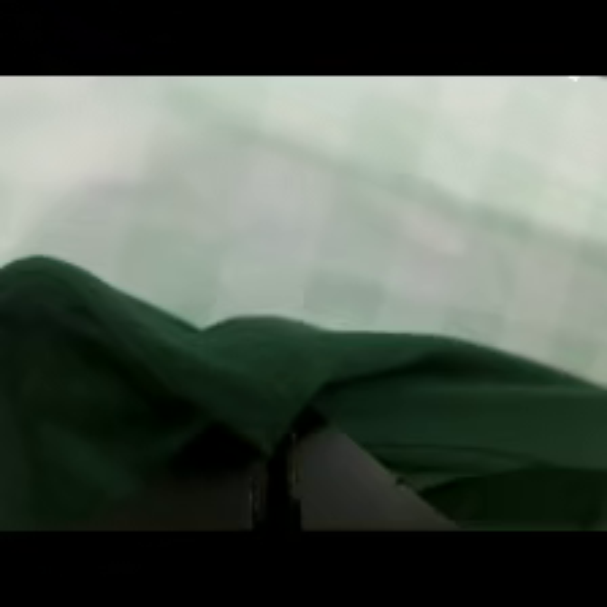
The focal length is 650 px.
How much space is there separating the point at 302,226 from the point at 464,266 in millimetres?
78

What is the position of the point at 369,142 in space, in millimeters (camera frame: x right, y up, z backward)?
(32, 63, -238)

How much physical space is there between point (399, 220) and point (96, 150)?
0.115 meters

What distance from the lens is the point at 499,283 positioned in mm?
278

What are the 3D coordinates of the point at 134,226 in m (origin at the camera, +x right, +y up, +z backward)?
(-0.047, 0.028, -0.206)

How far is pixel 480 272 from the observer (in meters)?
0.272

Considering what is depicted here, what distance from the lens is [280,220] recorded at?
22.7 centimetres

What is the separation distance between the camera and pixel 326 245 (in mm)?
237

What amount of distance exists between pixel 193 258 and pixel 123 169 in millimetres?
36

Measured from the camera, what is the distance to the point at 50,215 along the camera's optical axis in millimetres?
195

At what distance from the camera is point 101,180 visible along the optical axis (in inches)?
7.88

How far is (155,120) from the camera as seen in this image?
0.204m

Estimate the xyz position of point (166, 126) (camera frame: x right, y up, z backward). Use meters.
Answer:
(-0.037, 0.060, -0.206)

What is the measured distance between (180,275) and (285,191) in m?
0.048

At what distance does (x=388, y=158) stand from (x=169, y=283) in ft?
0.311

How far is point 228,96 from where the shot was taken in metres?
0.212

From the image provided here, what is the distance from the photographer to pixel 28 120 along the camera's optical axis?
190mm

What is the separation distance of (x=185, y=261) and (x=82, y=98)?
58 millimetres
